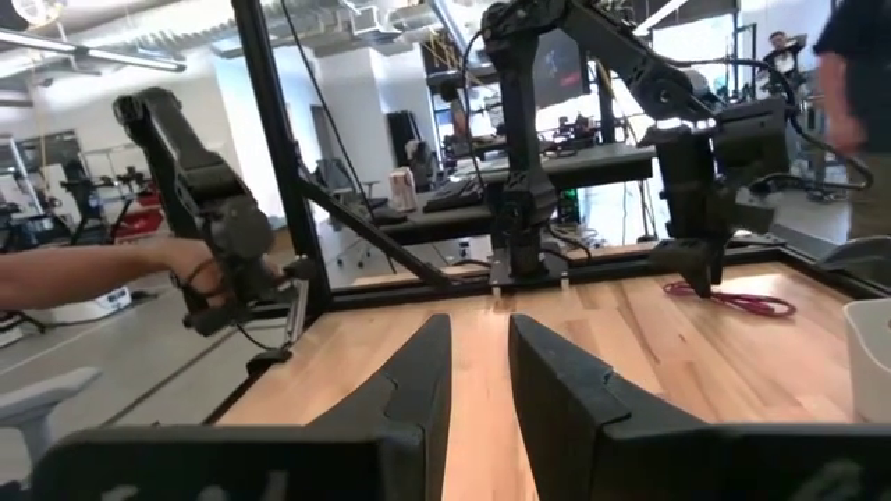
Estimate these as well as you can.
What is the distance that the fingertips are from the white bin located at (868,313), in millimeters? That's about 400 mm.
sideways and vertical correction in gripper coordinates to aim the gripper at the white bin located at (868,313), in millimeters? Go 320 mm right and 111 mm down.
